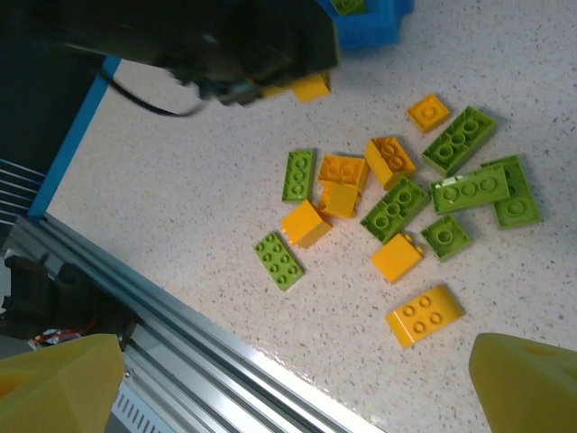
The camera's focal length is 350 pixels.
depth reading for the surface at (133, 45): 18.0 centimetres
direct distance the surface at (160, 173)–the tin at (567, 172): not in view
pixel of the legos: (394, 207)
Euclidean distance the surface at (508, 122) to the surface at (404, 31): 16.9 centimetres
